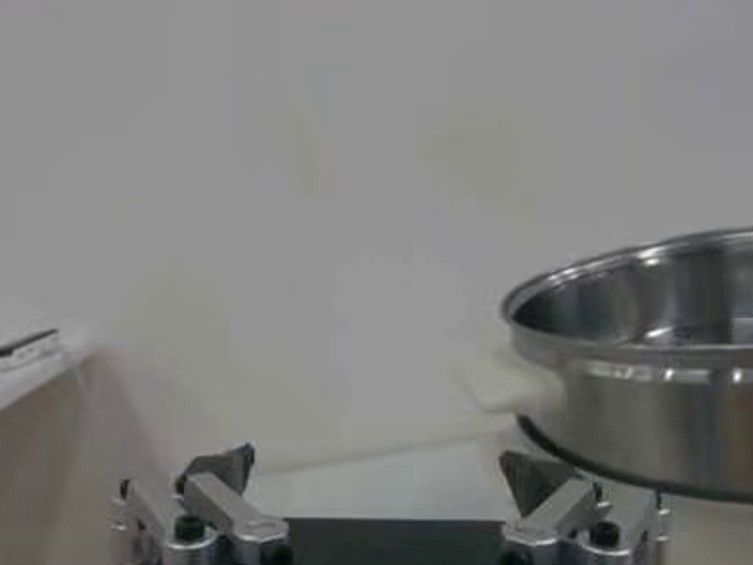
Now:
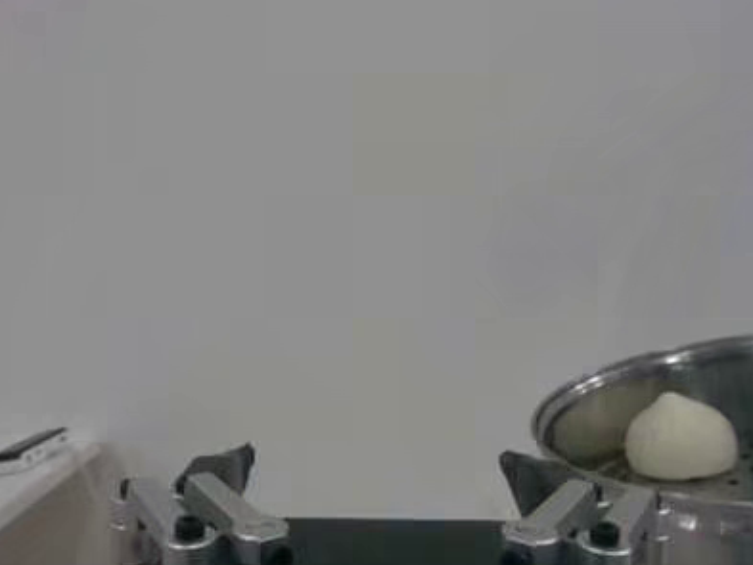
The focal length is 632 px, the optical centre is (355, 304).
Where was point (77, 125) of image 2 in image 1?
[62, 24]
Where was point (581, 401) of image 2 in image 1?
[555, 290]
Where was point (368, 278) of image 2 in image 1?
[355, 184]
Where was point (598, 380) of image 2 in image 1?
[573, 272]
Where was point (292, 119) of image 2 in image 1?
[279, 19]
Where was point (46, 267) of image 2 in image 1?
[35, 170]
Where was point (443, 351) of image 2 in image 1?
[428, 258]
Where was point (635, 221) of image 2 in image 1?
[622, 128]
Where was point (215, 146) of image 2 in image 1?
[202, 47]
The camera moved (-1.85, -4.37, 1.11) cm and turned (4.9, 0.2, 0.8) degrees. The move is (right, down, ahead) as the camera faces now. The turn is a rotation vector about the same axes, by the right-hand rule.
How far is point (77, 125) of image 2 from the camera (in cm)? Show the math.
Match in image 1: (62, 24)
Lens distortion: small
With the camera's turn undone = (62, 24) rotated by (-4.9, -0.2, -0.8) degrees = (66, 90)
Disparity in y = 90 - 125 = -35 px
Pixels from centre = 90 - 304 = -214 px
Depth = (focal length * move down - pixels from centre * move ahead) / disparity = (632 * (-4.37) - (-214) * 1.11) / (-35) = (-2761.84 - (-237.54)) / (-35) = -2524.3 / (-35) = 72.1 cm
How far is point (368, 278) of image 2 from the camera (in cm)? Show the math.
Match in image 1: (355, 184)
Lens distortion: small
With the camera's turn undone = (355, 184) rotated by (-4.9, -0.2, -0.8) degrees = (352, 239)
Disparity in y = 239 - 278 = -39 px
Pixels from centre = 239 - 304 = -65 px
Depth = (focal length * move down - pixels from centre * move ahead) / disparity = (632 * (-4.37) - (-65) * 1.11) / (-39) = (-2761.84 - (-72.15)) / (-39) = -2689.69 / (-39) = 69.0 cm
